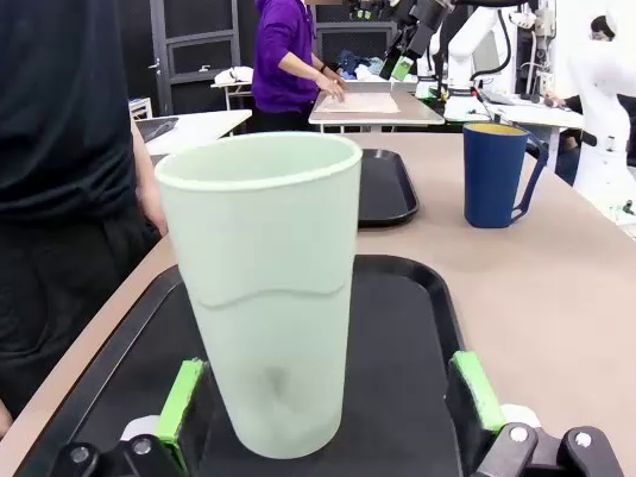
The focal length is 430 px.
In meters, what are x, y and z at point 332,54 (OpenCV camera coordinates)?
(0.142, -1.949, 4.276)

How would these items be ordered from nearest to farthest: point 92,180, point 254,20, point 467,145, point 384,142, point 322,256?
point 322,256
point 92,180
point 467,145
point 384,142
point 254,20

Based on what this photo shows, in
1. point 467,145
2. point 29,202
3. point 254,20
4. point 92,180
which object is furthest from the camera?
point 254,20

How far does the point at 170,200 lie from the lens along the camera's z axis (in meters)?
0.150

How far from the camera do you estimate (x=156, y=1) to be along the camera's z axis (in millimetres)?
4017

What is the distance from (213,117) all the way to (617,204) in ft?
3.948

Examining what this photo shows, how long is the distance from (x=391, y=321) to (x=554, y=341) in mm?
132

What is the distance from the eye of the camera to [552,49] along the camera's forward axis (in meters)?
3.566

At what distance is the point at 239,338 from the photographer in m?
0.175

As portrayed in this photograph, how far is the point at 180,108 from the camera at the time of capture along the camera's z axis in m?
4.578

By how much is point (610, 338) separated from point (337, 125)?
63.24 inches

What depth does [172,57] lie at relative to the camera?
14.243 feet

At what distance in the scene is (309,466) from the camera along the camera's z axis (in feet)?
0.691

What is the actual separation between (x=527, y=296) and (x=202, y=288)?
0.298m

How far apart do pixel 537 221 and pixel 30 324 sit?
0.600 meters

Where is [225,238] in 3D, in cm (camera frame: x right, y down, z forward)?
(-3.3, 0.0, 14.9)

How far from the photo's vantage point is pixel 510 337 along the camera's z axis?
0.305 metres

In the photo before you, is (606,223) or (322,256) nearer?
(322,256)

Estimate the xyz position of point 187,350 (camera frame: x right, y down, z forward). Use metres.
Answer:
(-0.098, 0.083, 0.304)

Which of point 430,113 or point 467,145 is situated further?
point 430,113

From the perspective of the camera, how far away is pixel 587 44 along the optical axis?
0.725m

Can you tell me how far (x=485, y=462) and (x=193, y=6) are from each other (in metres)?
4.984

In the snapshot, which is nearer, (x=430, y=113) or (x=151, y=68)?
(x=430, y=113)
